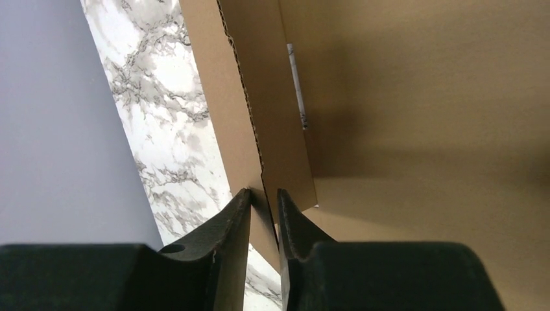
What lateral offset do the fingertips have to make up to be aligned with the cardboard at [423, 144] (cm)?
Answer:
To line the gripper up with the cardboard at [423, 144], it needs to move 9 cm right.
Please estimate how far the cardboard at [423, 144] lies ahead of the gripper tips along its pointing axis. I need it in cm.
Answer:
In the gripper's forward direction, the gap from the tips to the cardboard at [423, 144] measures 2 cm.
